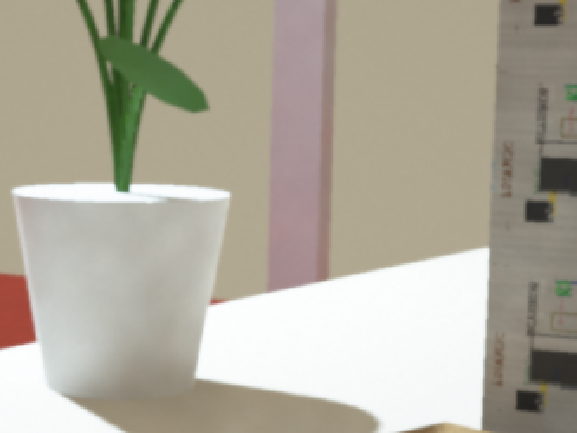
From where this photo was taken, how far away is pixel (454, 295)? (in inches)
Answer:
Roughly 35.9 in.
Who is nearer to the camera, pixel (531, 87) or pixel (163, 395)?
Answer:
Pixel (531, 87).
How far is pixel (454, 295) to pixel (283, 387)? (in inches)
Answer:
Roughly 12.5 in.
Of pixel (118, 307) and pixel (569, 406), which lies nearer to the camera?
Answer:
Pixel (569, 406).
From this vantage point, how far off is pixel (283, 387)? (in inches)
Answer:
Roughly 24.2 in.
Depth reading at pixel (122, 257)? (in inches)
Answer:
Roughly 22.2 in.
Estimate the real-world distance between pixel (531, 87) and pixel (569, 406). (in inches)
Answer:
Roughly 4.1 in.
Measure pixel (122, 257) to pixel (163, 395), straight line. (in inches)
Answer:
Roughly 2.6 in.
